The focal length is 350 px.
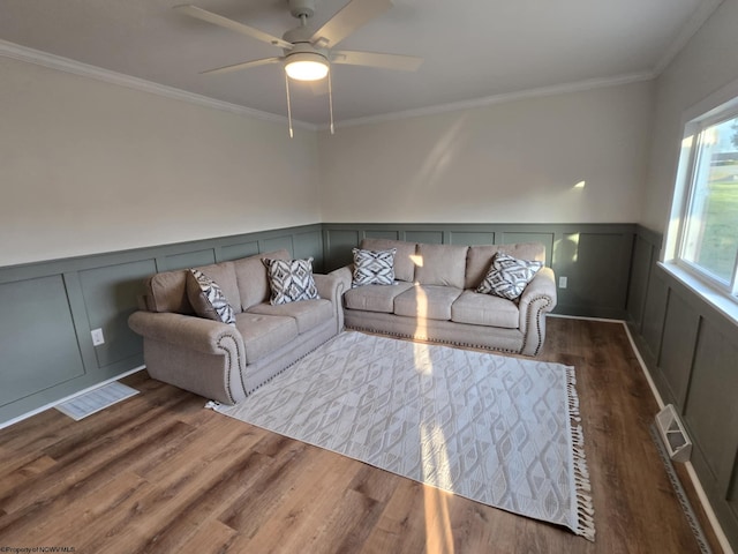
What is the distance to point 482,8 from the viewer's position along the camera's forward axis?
6.53ft

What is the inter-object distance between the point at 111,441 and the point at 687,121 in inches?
169

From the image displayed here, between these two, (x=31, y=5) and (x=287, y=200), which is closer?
(x=31, y=5)

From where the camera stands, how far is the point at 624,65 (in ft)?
9.90

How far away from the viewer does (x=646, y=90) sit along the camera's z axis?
130 inches

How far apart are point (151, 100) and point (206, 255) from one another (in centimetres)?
146

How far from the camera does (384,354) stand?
3189 millimetres

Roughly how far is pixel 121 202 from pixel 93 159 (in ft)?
1.19

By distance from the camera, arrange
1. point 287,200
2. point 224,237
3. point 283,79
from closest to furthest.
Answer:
point 283,79 < point 224,237 < point 287,200

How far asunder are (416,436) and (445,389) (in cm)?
58

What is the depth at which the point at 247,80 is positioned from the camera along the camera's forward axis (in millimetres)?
3023

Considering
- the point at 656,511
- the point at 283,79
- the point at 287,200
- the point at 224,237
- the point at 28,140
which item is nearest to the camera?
the point at 656,511

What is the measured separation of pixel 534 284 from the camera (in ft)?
10.4

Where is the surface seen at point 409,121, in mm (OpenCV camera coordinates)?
(513, -1945, 4387)

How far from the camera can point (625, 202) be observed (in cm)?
358

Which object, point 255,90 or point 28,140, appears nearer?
point 28,140

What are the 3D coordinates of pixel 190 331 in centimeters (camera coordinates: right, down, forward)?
(-121, 37, 238)

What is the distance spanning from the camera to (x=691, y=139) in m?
2.43

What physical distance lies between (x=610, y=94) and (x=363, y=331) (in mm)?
3428

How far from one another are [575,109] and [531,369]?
2.72m

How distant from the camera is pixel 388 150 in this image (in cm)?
461

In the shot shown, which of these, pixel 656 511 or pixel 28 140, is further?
pixel 28 140

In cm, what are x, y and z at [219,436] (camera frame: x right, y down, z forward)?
(-93, 99, 218)
